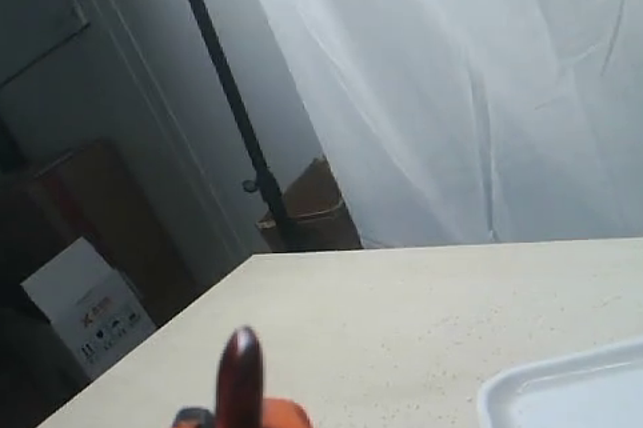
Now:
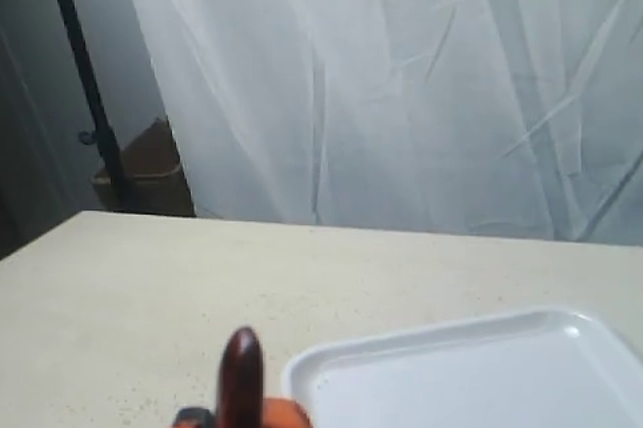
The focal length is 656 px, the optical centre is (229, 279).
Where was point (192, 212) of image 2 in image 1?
[359, 245]
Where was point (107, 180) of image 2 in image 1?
[272, 223]
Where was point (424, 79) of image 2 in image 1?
[600, 74]
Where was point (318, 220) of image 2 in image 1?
[495, 238]
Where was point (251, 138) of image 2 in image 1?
[413, 163]
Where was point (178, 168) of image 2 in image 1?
[340, 203]
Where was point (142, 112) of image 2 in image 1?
[300, 155]
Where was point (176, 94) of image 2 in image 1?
[332, 131]
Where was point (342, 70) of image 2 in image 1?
[504, 79]
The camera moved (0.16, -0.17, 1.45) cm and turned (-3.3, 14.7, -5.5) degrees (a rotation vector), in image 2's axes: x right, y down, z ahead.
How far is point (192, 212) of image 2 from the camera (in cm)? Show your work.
In image 1: (359, 245)
Lens distortion: small
With the camera's turn undone = (359, 245) rotated by (3.3, -14.7, 5.5) degrees = (194, 212)
Shift in x = 194 - 192 = 2 px, too small to triangulate
Depth by eye: about 92.0 cm
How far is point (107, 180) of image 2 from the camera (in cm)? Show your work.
In image 1: (272, 223)
Lens distortion: small
With the camera's turn undone = (272, 223) rotated by (3.3, -14.7, 5.5) degrees = (109, 180)
Shift in x = 109 - 107 = 2 px, too small to triangulate
Depth by eye: about 97.1 cm
